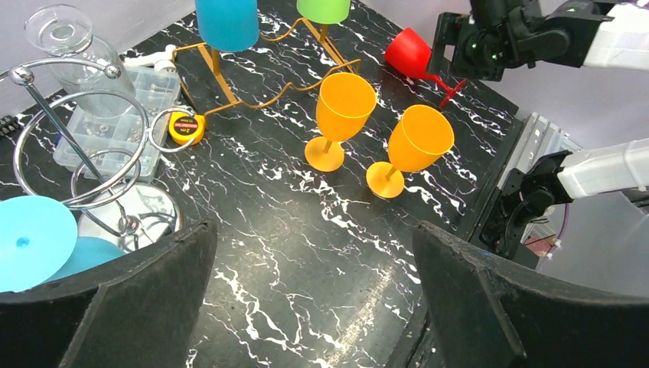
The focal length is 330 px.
(1) tcp to the chrome stand at column 132, row 212 along the approach axis, how far
Use inches.
Solution: About 7.9 in.
(2) The light-blue disc at column 37, row 220 is on the left or the right of the end effector?
Solution: Looks like left.
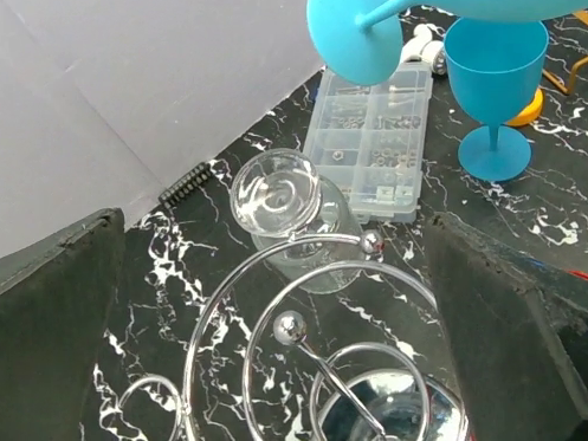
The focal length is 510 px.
(3) tcp to the chrome spiral rack at column 409, row 412 along the approach axis, how far
Use inches.
Solution: About 1.4 in.
(4) The chrome spiral rack at column 409, row 412 is on the left or the right of the end effector?
Solution: Looks like right.
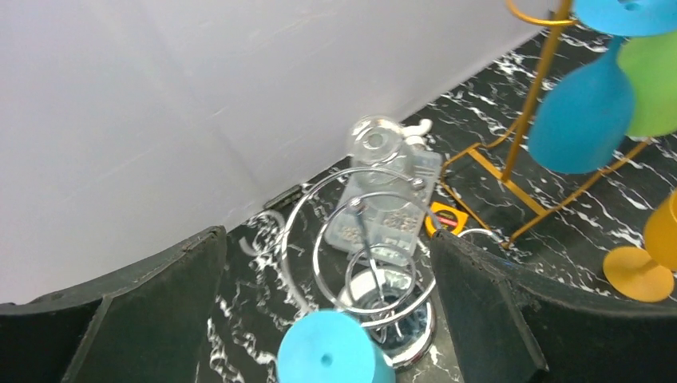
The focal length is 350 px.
(5) tcp to the yellow tape measure at column 452, row 219 along the approach axis, how far
Use inches.
Solution: About 9.1 in.
(6) The yellow tape measure at column 452, row 219 is on the left or the right of the end effector?
Solution: Looks like right.
